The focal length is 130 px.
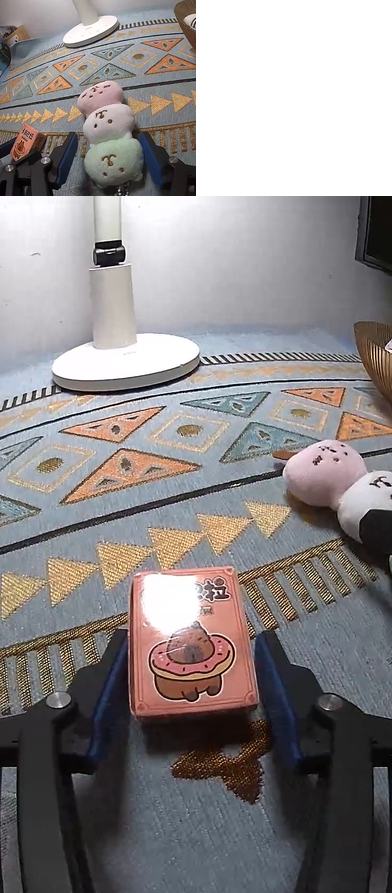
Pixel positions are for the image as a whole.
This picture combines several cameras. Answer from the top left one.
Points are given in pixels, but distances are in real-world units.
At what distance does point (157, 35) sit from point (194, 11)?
9.3cm

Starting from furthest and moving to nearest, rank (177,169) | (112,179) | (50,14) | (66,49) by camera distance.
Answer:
(50,14) > (66,49) > (112,179) > (177,169)

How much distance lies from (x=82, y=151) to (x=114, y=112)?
0.195ft

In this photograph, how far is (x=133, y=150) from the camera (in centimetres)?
9.3

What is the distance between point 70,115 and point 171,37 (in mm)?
223

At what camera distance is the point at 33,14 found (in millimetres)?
365

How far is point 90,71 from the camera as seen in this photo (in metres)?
0.212

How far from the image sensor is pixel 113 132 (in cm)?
10.5

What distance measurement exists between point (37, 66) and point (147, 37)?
274mm

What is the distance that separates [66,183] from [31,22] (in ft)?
1.685

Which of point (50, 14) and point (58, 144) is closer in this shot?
point (58, 144)

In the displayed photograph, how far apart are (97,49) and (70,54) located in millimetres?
70

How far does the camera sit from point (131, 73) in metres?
0.175

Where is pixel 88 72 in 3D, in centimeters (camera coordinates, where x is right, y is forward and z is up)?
(-1.6, 21.2, 4.2)

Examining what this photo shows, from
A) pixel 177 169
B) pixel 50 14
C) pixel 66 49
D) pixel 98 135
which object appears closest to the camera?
pixel 177 169

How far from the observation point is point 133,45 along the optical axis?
0.217 m

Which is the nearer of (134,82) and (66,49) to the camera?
(134,82)

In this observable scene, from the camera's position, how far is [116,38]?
0.252m

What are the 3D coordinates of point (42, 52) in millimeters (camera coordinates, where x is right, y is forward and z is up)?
(-175, 370, 145)

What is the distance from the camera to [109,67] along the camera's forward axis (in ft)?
0.659

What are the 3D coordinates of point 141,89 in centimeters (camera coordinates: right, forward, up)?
(5.3, 15.3, 1.0)

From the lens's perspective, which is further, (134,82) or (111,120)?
(134,82)

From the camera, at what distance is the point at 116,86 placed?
135 mm
